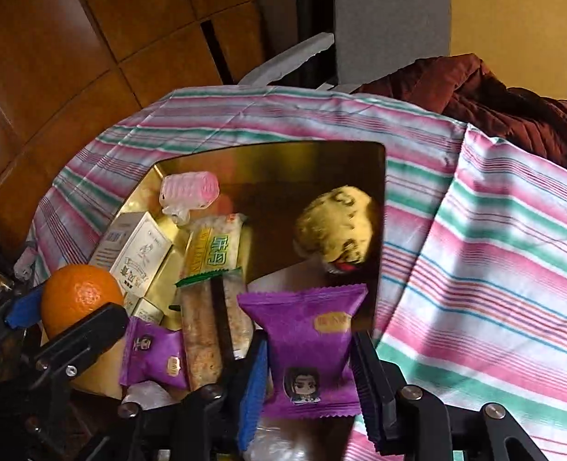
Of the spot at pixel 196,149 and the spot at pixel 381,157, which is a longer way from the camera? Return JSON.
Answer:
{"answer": "spot at pixel 196,149"}
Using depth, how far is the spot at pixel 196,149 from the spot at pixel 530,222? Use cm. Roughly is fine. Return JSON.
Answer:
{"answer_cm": 43}
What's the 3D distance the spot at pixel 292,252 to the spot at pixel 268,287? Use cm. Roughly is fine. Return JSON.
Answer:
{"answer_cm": 5}
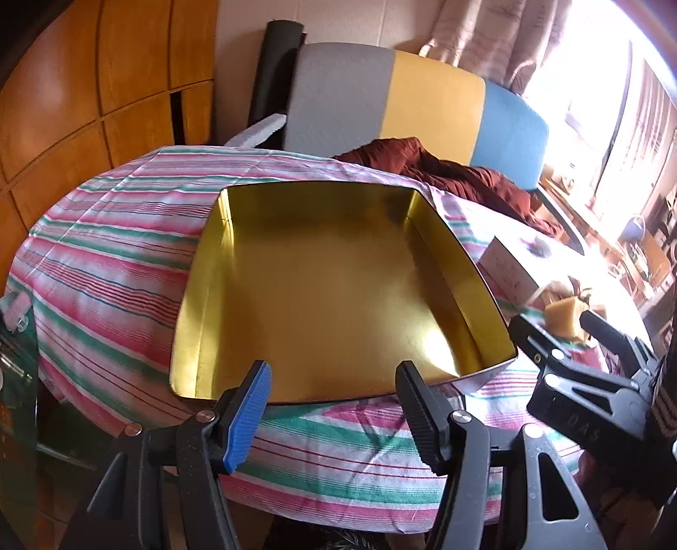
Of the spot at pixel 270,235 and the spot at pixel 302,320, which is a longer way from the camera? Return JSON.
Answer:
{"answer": "spot at pixel 270,235"}
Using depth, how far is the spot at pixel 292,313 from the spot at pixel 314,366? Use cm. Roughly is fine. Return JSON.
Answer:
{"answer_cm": 6}
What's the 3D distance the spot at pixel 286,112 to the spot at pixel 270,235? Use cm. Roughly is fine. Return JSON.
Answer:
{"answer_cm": 82}
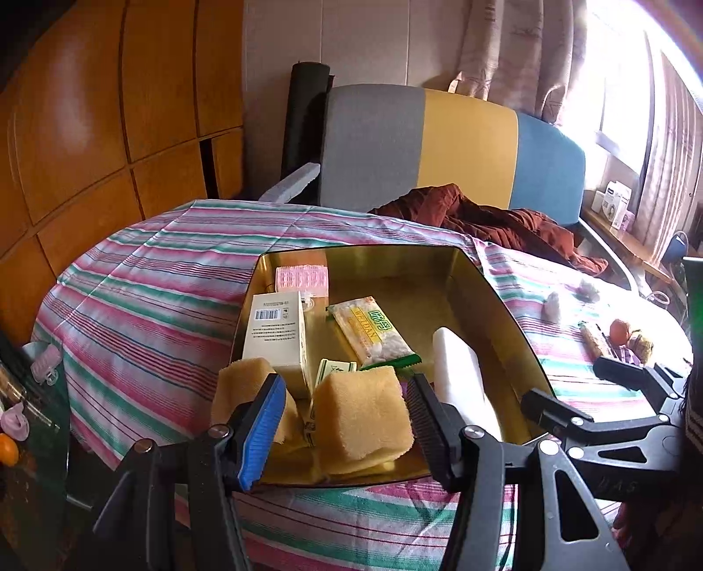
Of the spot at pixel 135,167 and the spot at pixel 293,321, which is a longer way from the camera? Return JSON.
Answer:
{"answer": "spot at pixel 135,167"}
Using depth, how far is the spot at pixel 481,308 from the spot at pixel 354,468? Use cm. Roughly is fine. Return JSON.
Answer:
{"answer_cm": 24}
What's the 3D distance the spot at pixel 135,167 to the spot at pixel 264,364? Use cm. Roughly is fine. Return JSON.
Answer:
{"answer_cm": 87}
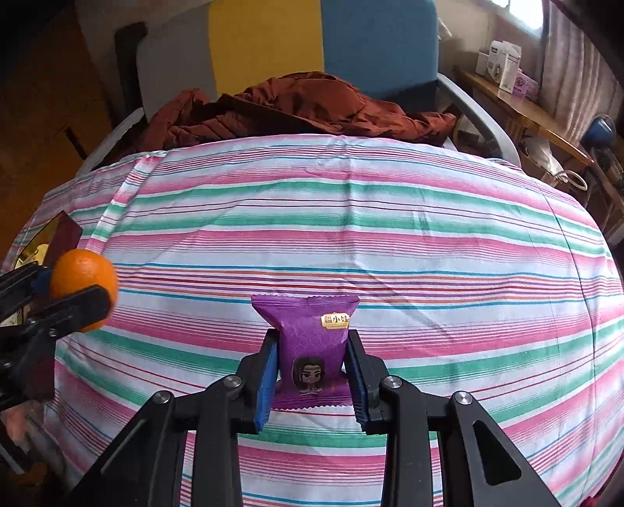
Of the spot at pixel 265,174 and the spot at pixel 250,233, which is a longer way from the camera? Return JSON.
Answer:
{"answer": "spot at pixel 265,174"}
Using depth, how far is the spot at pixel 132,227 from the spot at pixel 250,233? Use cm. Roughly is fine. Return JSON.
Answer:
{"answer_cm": 16}
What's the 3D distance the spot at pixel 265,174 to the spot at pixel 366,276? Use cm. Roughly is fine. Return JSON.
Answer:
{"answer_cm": 16}
